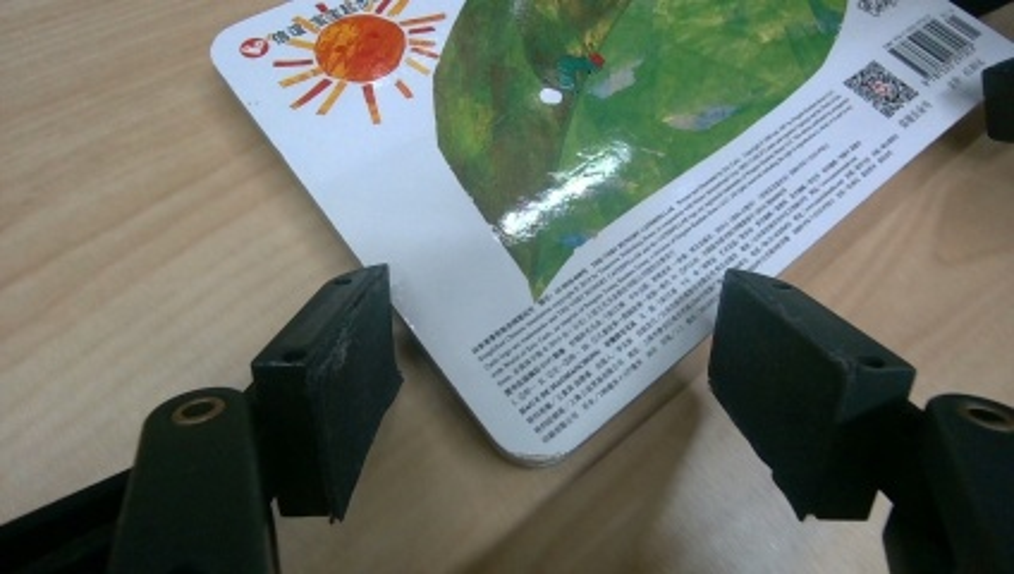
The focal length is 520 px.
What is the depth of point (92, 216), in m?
0.11
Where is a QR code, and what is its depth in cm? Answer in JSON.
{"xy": [878, 87], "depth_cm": 14.1}
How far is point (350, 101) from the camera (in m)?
0.13
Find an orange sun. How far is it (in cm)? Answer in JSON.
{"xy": [359, 46], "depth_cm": 13.4}
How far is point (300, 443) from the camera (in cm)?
6.4
